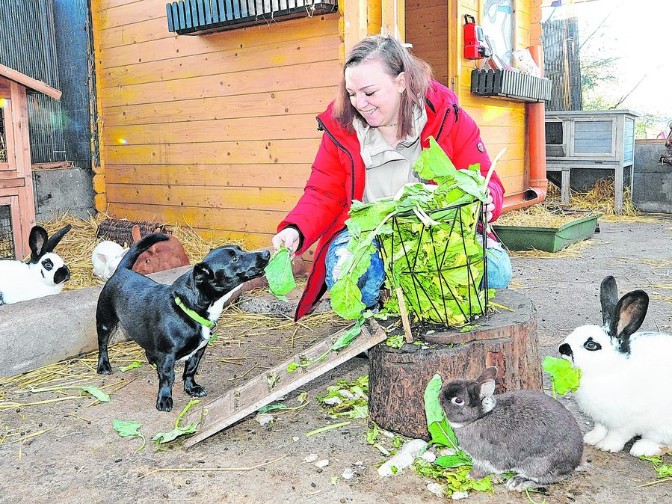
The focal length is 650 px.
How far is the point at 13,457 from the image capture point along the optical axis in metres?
2.50

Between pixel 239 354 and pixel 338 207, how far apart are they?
3.38 ft

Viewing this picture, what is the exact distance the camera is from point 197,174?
227 inches

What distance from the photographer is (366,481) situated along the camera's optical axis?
2.22 m

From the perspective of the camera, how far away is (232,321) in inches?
167

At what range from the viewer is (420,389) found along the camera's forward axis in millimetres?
2404

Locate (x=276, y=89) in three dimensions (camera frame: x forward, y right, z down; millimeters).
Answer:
(5023, -464, -1262)

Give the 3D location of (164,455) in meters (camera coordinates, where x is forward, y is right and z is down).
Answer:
(2.46, -0.65, 0.77)

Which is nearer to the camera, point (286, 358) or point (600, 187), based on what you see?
point (286, 358)

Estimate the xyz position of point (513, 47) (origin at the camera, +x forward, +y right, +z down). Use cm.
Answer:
(760, 211, -242)

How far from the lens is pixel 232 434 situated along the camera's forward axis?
2635 mm

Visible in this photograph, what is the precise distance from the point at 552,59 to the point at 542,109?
2.64 m

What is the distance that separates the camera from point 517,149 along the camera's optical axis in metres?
7.85

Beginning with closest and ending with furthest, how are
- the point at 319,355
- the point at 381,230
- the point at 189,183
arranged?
the point at 381,230 → the point at 319,355 → the point at 189,183

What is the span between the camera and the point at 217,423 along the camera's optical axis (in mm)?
2424

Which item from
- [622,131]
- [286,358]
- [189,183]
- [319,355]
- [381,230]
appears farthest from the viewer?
[622,131]

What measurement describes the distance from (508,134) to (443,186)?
5679 mm

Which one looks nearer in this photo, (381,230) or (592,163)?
(381,230)

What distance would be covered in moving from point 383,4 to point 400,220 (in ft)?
10.2

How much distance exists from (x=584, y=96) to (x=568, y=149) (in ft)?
11.5

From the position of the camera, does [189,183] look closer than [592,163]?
Yes

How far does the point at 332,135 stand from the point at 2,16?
15.0ft

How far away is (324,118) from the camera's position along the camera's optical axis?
3236 millimetres
